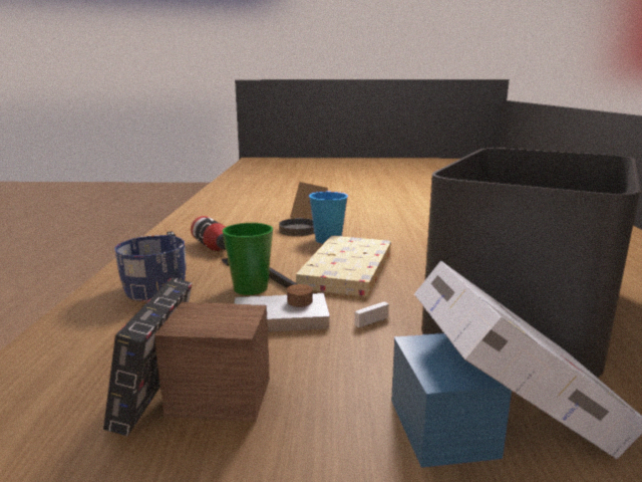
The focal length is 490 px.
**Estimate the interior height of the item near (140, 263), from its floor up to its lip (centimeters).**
7

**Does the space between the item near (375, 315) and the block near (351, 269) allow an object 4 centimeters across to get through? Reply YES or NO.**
YES.

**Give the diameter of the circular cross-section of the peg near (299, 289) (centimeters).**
4

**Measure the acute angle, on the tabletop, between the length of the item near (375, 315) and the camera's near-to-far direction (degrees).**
55

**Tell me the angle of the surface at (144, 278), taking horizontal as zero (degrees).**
86

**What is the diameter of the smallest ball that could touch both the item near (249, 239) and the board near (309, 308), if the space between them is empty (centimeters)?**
5

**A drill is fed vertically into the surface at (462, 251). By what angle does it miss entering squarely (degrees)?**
90

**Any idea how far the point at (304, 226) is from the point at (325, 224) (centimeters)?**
14

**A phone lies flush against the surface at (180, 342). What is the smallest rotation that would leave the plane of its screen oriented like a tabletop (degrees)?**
90

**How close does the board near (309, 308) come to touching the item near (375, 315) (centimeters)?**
4

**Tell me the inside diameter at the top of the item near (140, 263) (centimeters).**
10

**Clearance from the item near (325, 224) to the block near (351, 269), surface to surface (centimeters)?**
2

